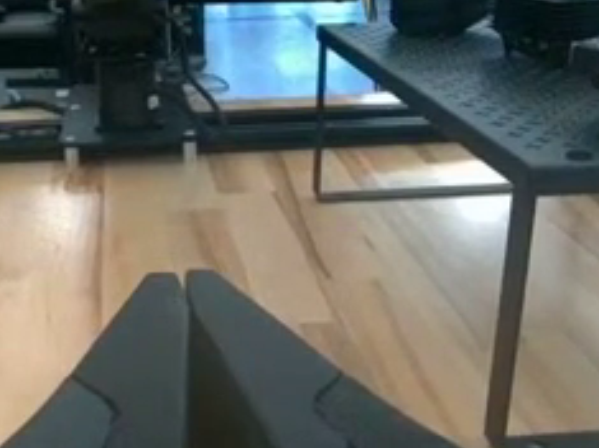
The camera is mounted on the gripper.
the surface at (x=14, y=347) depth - 44.8 centimetres
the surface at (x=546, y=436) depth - 41.4 centimetres
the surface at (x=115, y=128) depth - 74.8 centimetres
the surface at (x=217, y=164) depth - 74.0 centimetres
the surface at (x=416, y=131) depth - 81.0 centimetres
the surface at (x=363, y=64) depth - 52.9 centimetres
